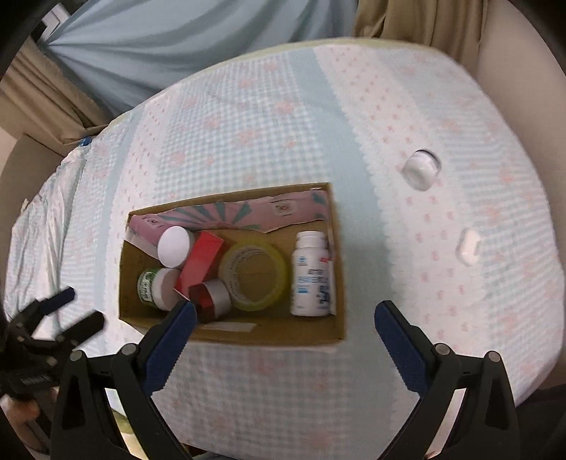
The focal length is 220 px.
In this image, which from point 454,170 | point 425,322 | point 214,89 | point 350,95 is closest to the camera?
point 425,322

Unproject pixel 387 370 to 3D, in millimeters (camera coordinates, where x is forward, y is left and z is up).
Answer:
(240, -148, -186)

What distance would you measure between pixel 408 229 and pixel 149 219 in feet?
1.335

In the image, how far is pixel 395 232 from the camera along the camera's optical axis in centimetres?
29.0

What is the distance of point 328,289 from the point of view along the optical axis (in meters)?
0.255

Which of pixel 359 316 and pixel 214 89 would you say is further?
pixel 214 89

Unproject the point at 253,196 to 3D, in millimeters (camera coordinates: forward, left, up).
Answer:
(258, 35, 51)

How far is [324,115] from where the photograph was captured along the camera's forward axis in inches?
14.47

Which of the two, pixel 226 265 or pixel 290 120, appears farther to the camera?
pixel 290 120

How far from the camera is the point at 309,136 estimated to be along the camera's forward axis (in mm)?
362

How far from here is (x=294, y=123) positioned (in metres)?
0.377

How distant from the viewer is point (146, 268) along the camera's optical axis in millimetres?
325

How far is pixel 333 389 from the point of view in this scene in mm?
250

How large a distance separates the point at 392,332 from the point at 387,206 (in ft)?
0.858

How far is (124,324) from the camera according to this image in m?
0.352

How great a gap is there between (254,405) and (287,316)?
0.529ft

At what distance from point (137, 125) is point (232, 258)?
61.2cm
